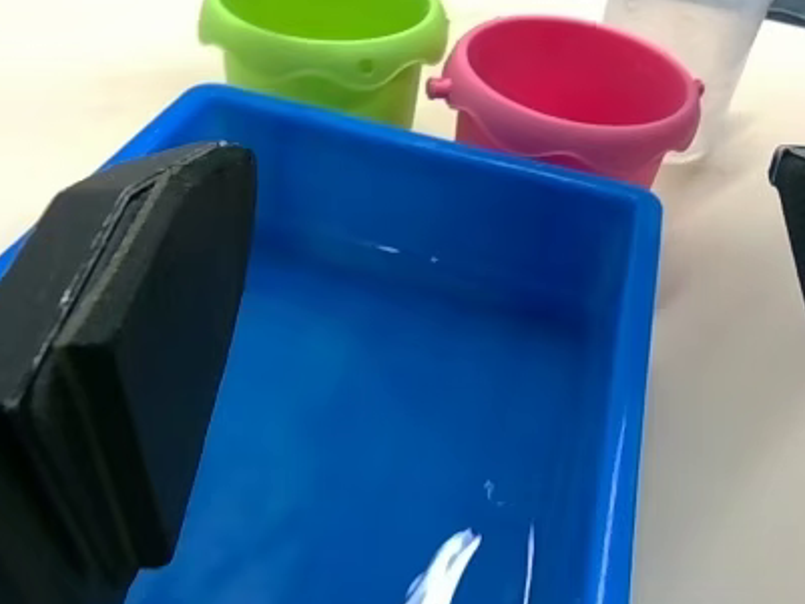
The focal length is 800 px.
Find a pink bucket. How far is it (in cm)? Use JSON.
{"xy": [573, 93], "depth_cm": 39.1}
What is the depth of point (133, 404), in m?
0.061
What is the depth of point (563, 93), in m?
0.392
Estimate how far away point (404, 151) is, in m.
0.300
